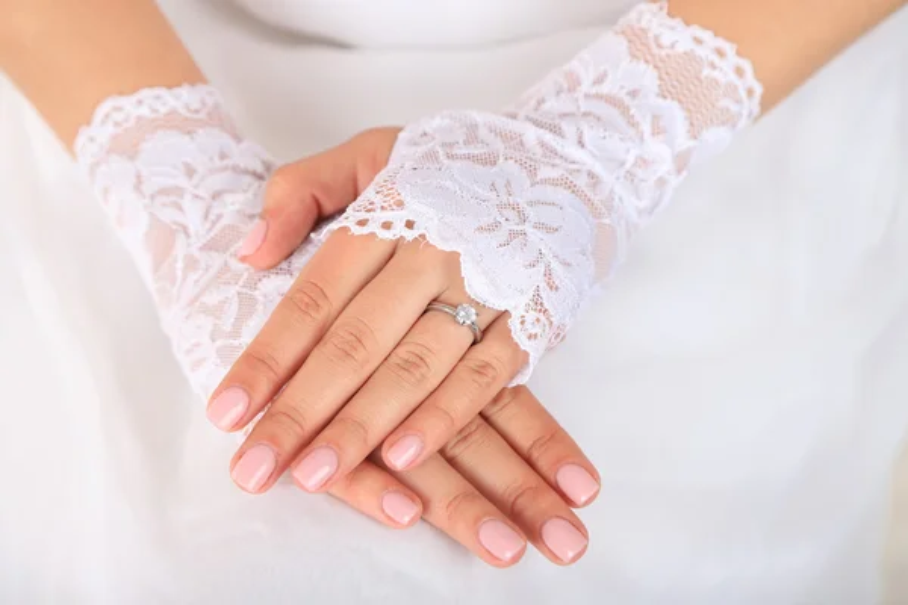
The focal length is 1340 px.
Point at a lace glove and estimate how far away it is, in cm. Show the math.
Location: (188, 218)
Endpoints: (143, 91), (233, 360)
Span in pixels = √((233 − 143)² + (360 − 91)²) = 284 px
Real span ≈ 8.5 cm
Depth = focal length × real span ÷ span in pixels = 1340 × 8.5 ÷ 284 = 40.1 cm
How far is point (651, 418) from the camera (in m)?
0.386
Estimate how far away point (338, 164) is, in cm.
39.8
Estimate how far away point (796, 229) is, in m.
0.420
